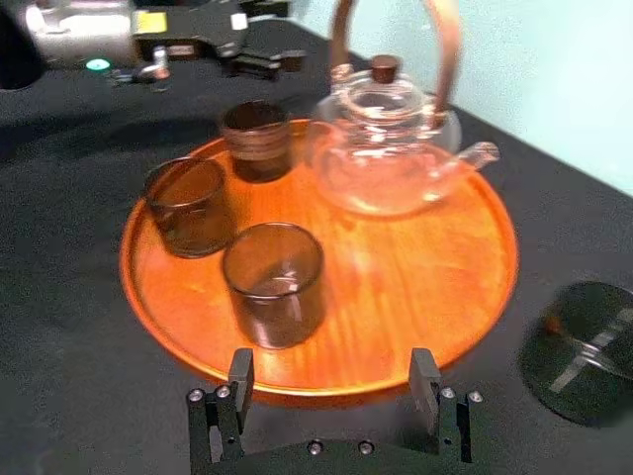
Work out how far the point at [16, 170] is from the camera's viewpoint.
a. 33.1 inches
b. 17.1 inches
b. 17.1 inches
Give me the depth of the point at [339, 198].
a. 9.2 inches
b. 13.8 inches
b. 13.8 inches
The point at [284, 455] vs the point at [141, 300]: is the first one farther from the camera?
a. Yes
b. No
b. No
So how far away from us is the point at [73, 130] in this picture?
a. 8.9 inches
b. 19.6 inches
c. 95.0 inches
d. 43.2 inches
b. 19.6 inches
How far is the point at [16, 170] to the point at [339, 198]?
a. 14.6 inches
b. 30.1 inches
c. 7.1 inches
a. 14.6 inches
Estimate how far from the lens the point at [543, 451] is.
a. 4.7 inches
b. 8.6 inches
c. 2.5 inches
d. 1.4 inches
b. 8.6 inches
